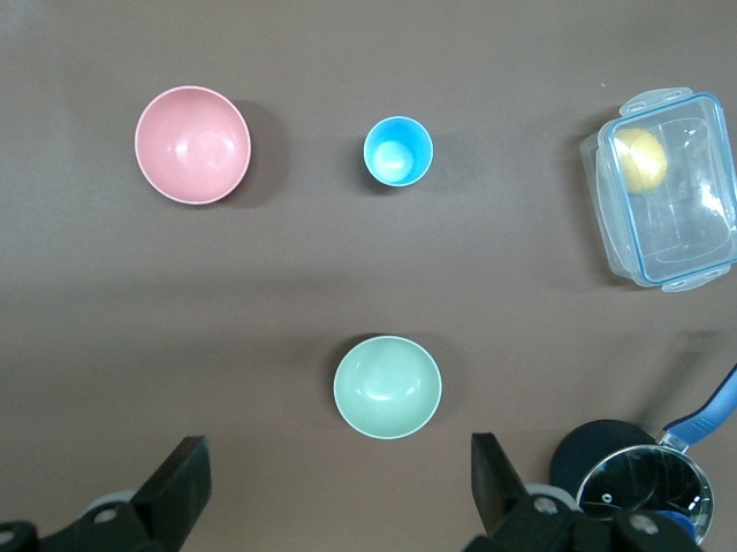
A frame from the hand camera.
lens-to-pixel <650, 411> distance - 24.4 in.
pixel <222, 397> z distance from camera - 24.1 in.
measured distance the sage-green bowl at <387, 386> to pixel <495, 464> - 19.3 in.
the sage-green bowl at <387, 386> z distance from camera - 23.8 in.
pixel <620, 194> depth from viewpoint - 20.8 in.
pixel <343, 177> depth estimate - 22.6 in.
